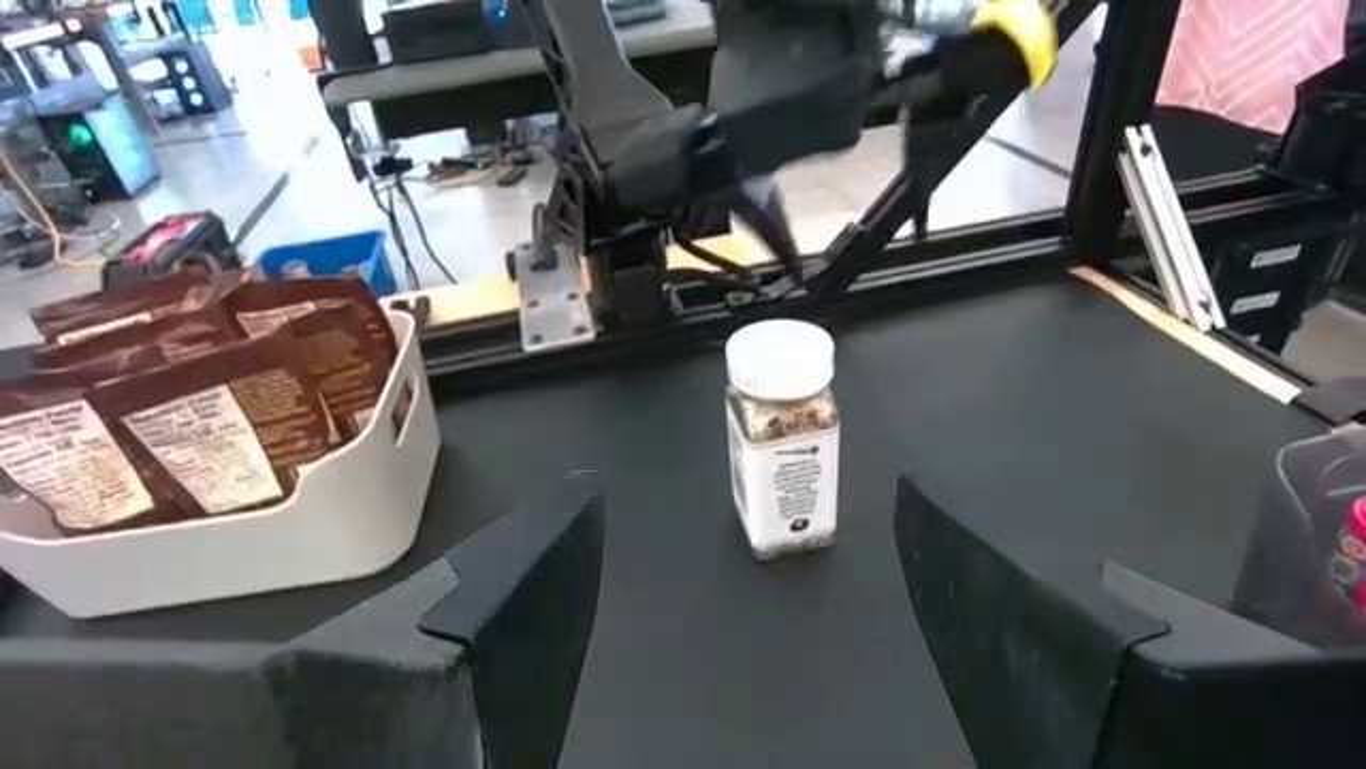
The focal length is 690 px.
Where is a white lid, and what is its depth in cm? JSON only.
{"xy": [780, 359], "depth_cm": 28.8}
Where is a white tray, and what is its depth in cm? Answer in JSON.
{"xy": [321, 503], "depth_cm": 31.0}
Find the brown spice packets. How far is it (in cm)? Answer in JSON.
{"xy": [184, 417], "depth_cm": 29.7}
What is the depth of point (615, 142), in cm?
40.4
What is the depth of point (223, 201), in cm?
347.8
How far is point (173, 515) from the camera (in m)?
0.326
